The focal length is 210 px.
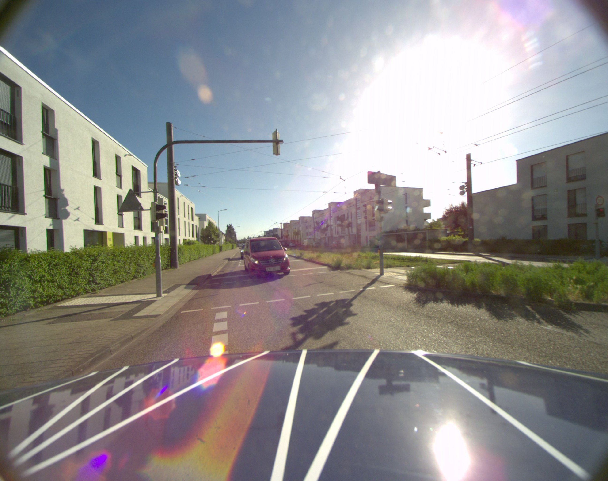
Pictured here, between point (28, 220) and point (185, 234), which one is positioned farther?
point (185, 234)

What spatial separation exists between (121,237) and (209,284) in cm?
1105

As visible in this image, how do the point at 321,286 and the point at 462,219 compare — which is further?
the point at 462,219

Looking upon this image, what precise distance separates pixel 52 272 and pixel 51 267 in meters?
0.12

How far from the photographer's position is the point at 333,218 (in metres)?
63.2

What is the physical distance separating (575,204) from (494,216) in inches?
227

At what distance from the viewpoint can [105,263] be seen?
8035 mm

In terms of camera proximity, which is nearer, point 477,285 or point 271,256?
point 477,285

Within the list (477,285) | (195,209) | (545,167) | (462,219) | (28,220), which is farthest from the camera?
(195,209)

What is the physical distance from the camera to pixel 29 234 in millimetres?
8824

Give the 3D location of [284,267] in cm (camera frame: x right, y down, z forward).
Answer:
(-95, 112, 974)

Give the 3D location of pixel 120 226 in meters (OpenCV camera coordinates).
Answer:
(-13.35, -1.21, 15.43)

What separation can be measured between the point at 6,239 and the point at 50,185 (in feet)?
10.7

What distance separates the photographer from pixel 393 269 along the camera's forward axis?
38.7ft

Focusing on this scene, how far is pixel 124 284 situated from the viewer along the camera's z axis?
30.8 feet

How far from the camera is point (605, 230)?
16.1m

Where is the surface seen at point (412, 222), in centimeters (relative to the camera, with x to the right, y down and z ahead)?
(2288, -445, 4559)

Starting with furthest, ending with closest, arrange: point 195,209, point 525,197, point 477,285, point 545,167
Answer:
point 195,209
point 525,197
point 545,167
point 477,285

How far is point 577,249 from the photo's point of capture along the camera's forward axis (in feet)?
49.2

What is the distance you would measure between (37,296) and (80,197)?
904cm

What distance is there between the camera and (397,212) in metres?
44.7

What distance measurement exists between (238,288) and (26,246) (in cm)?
884

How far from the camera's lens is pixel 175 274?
1243cm
